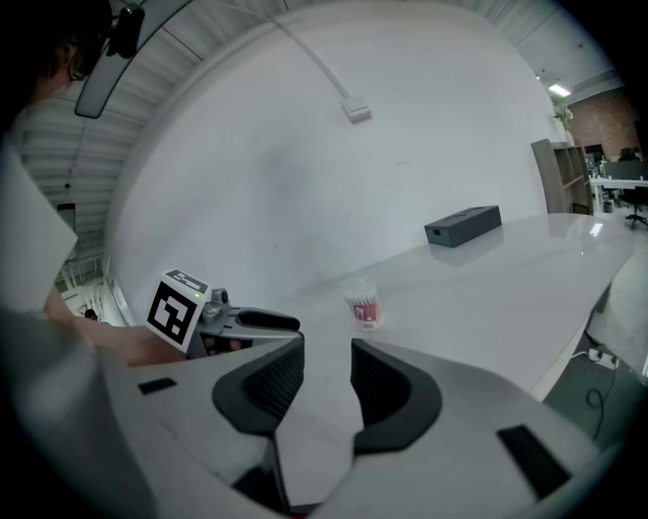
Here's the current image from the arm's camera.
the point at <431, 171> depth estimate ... 18.3 inches
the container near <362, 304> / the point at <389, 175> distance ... 19.6 inches
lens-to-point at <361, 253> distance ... 22.7 inches
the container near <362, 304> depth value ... 9.1 inches
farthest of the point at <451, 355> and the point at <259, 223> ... The point at <259, 223>
